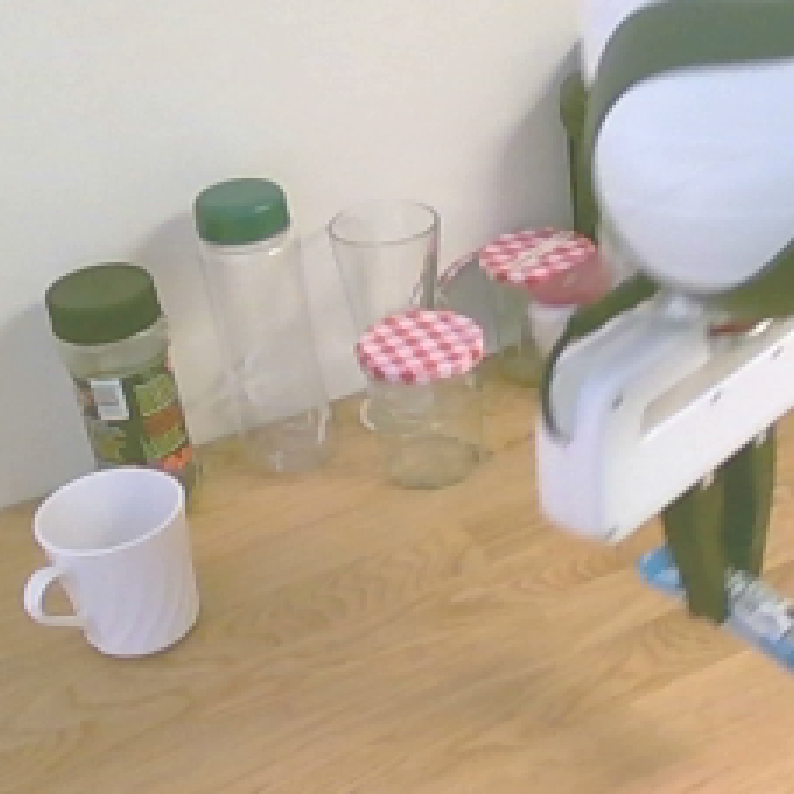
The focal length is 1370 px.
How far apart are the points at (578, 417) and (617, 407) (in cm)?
1.6
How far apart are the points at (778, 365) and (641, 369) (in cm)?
9.8
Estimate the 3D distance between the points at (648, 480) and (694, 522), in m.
0.072
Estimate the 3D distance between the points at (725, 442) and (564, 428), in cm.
9.2
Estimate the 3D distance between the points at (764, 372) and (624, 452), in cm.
9.4
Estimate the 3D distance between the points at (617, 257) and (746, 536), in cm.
16.5
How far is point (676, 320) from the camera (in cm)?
54.4
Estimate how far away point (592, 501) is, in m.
0.539
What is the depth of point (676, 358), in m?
0.540
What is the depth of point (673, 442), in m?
0.558
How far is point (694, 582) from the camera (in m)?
0.651
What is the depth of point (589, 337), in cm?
51.6
